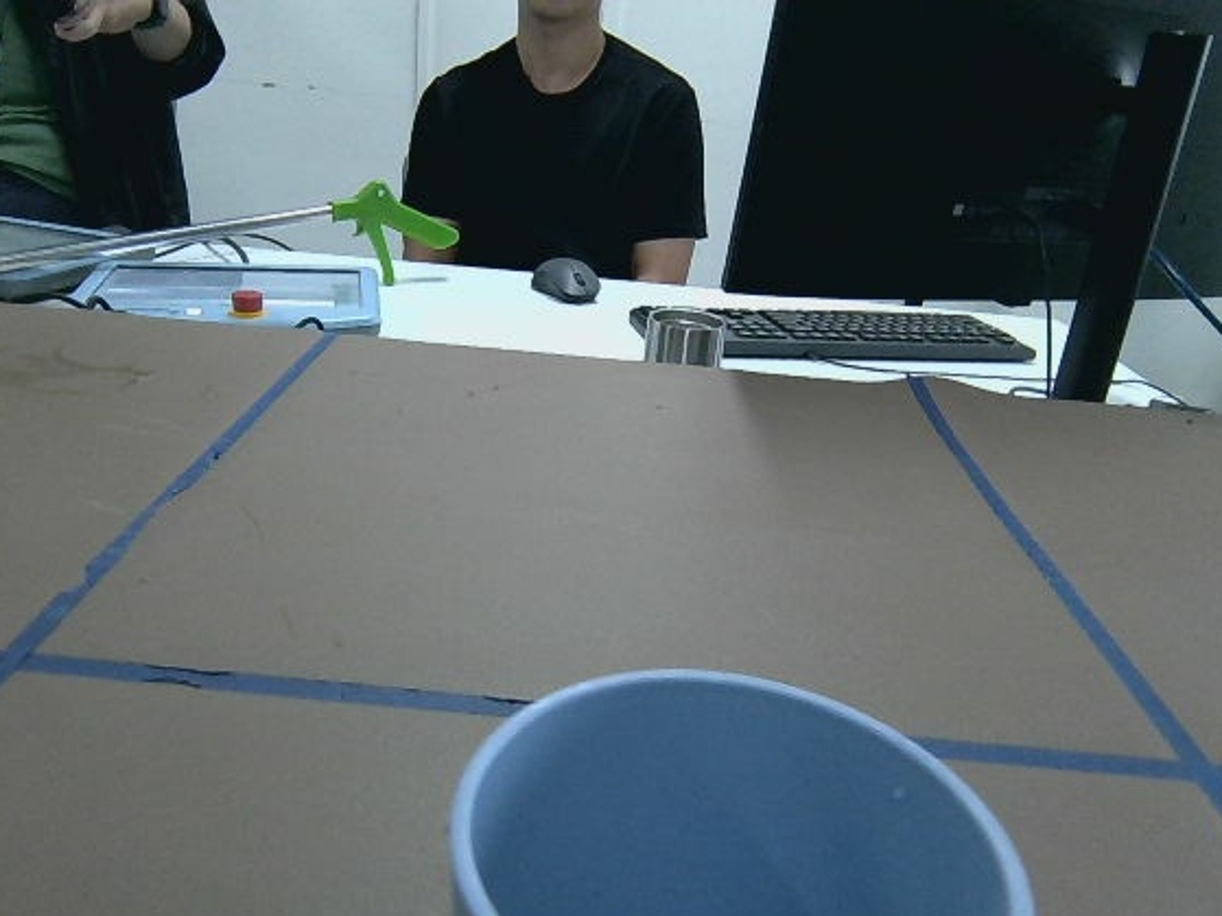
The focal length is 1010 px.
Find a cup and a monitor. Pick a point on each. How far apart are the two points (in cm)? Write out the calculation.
Cup: pixel (707, 858), depth: about 18.4 cm
Monitor: pixel (934, 143), depth: about 73.0 cm
Offset in the image plane: about 41.1 cm
Depth offset = 73.0 - 18.4 = 54.6 cm
Total distance = sqrt(offset in the image plane^2 + depth offset^2) = sqrt(41.1^2 + 54.6^2) = 68.3 cm
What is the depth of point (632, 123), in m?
1.463
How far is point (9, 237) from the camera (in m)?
1.173
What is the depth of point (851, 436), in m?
0.596
